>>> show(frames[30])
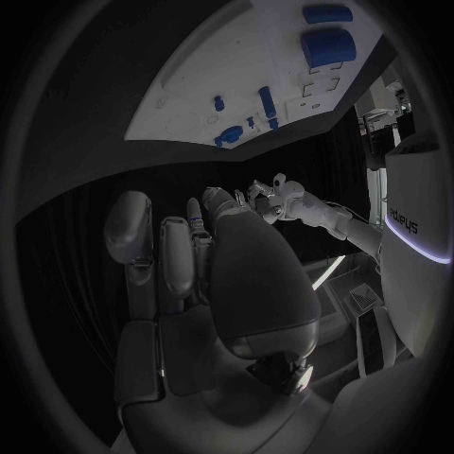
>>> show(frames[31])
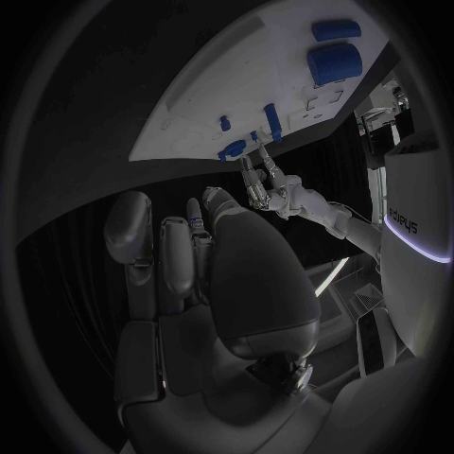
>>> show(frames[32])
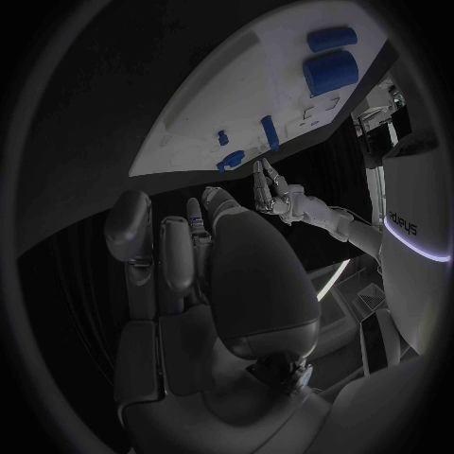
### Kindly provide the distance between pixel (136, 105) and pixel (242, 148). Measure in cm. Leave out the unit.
25.3

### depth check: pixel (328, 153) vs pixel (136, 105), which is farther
pixel (328, 153)

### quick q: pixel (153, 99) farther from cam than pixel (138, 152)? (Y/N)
N

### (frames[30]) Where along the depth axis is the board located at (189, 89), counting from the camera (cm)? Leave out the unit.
10.7

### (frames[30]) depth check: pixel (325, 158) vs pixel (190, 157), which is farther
pixel (325, 158)

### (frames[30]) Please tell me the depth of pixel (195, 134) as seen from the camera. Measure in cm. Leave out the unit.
24.6

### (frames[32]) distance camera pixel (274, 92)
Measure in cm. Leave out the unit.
10.5

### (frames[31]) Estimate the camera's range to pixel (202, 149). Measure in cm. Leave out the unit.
25.9

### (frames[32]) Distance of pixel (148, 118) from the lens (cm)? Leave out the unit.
9.8

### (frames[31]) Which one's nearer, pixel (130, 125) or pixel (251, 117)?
pixel (130, 125)

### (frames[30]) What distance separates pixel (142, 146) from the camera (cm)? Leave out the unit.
20.3

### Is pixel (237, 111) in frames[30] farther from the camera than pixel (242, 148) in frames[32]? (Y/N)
N

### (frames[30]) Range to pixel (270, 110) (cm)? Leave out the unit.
14.6

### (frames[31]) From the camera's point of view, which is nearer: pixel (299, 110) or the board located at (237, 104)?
board located at (237, 104)

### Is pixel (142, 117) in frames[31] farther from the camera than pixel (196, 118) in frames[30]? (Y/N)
N

